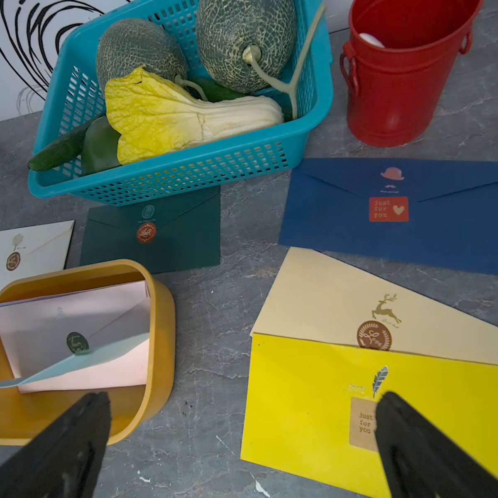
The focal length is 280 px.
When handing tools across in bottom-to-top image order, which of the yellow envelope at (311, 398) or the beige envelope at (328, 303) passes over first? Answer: The yellow envelope
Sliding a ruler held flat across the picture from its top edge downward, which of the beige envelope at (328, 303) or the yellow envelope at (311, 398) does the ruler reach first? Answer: The beige envelope
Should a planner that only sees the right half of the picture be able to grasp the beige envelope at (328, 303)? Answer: Yes
